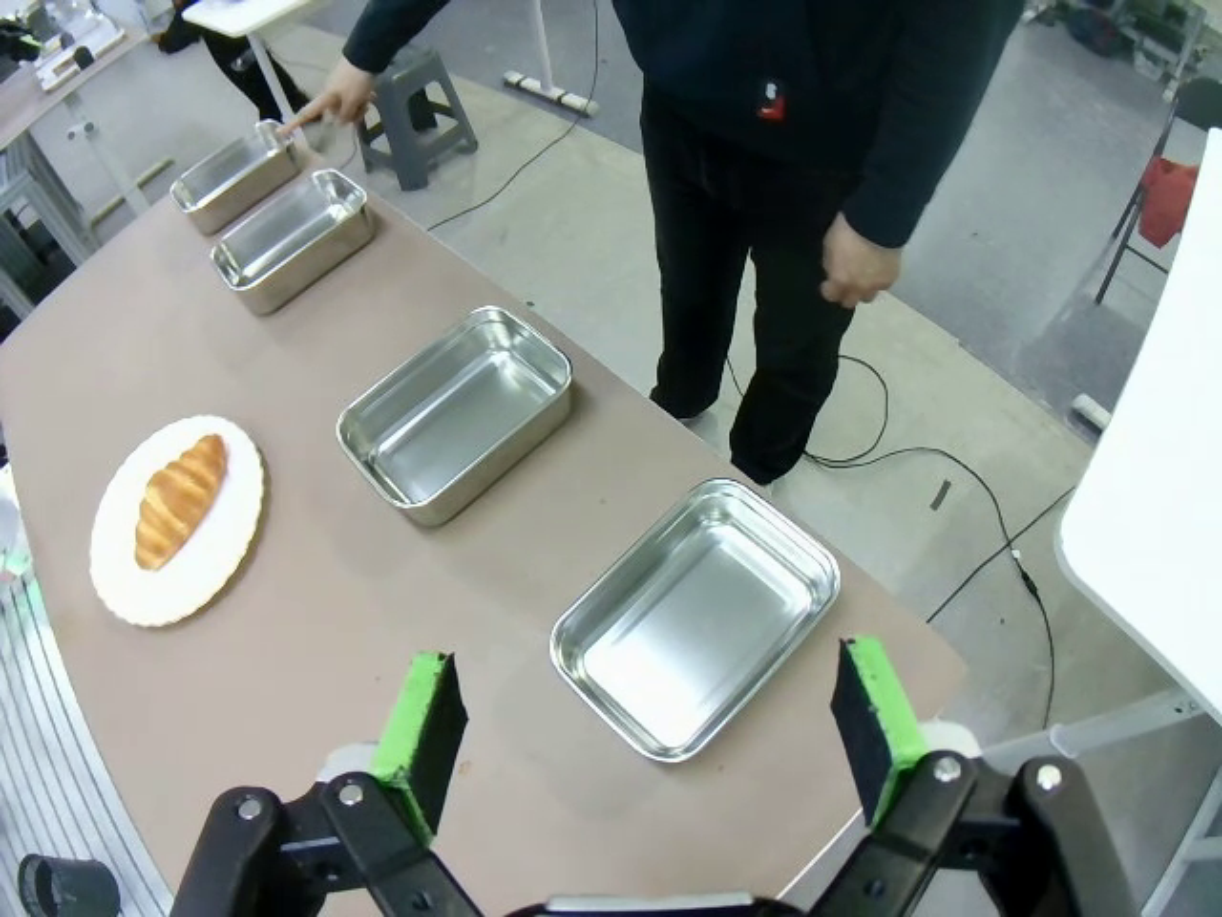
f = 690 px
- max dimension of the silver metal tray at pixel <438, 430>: 0.193 metres
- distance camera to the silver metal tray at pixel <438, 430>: 0.604 metres
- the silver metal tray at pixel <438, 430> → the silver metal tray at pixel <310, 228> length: 0.381 metres
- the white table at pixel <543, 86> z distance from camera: 2.375 metres
